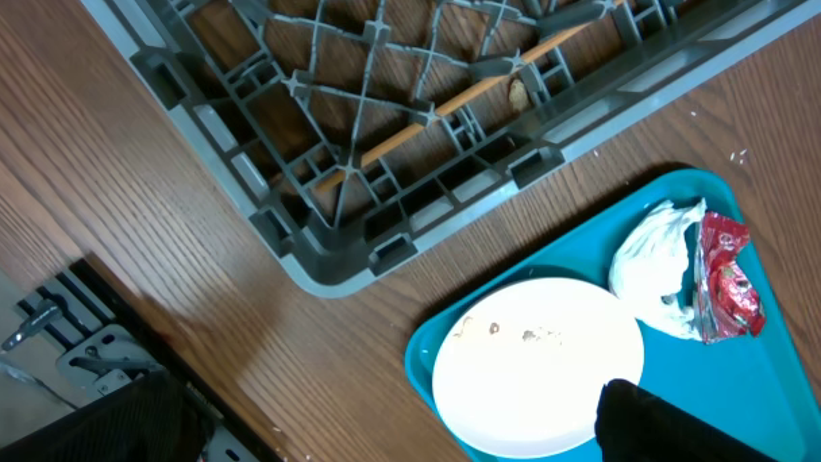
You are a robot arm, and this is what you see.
1. Tell me the gap between the fingertips and the white plate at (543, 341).
32.8 cm
2. In the approach direction, what's the distance between the fingertips and the grey lattice rack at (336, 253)?
19.0 cm
3. teleop check: sideways distance from claw to the red sauce packet?
Right by 29.5 cm
4. Which way is the grey lattice rack, left or right of the gripper jaws?
Left
